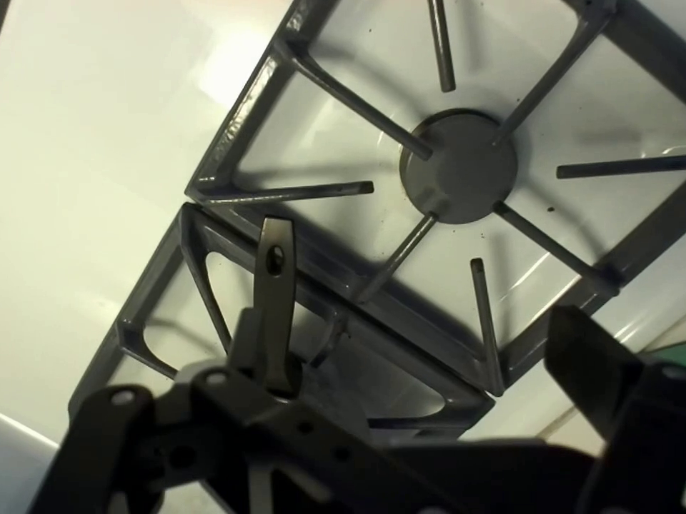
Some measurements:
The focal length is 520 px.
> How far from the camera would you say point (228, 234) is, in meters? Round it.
about 0.35 m
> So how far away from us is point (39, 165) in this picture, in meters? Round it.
about 0.34 m
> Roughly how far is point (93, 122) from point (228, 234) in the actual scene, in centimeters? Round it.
about 11 cm
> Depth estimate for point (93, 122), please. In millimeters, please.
about 328 mm
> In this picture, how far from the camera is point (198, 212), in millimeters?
about 341 mm
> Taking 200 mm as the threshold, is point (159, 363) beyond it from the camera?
yes
